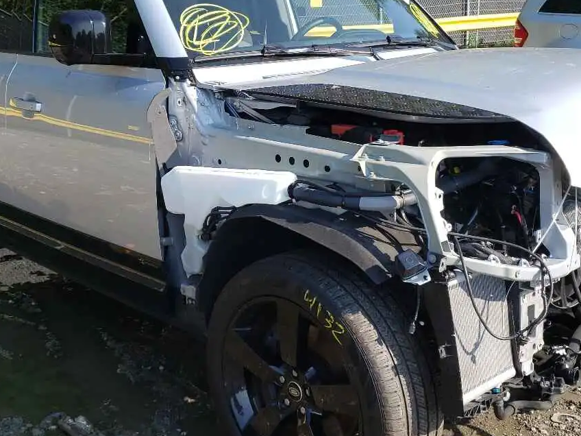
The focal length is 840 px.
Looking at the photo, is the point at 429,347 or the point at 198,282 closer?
the point at 429,347

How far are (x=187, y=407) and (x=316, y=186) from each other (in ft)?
4.79

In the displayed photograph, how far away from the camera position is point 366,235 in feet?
8.74

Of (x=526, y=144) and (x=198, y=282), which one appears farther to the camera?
(x=198, y=282)

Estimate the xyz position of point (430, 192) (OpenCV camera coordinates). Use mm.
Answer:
(419, -76, 2515)

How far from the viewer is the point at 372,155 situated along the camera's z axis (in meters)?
2.67

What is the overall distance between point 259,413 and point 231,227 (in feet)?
2.24

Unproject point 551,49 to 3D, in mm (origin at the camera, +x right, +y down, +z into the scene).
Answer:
(1206, -777, 3848)

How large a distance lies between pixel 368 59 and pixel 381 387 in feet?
5.79

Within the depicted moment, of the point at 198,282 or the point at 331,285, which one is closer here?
the point at 331,285

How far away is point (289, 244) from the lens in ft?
9.81

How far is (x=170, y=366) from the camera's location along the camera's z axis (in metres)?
4.22

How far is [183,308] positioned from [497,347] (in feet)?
4.40

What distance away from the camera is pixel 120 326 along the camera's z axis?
470cm

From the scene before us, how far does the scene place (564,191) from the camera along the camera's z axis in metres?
2.76

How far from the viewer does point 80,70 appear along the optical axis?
12.3 feet

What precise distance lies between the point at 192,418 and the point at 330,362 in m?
1.10

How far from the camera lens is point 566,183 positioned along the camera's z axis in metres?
2.76

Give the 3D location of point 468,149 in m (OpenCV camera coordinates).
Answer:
(0.55, -0.21, 2.60)

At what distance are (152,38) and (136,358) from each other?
172 cm

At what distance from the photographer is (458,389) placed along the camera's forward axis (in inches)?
103
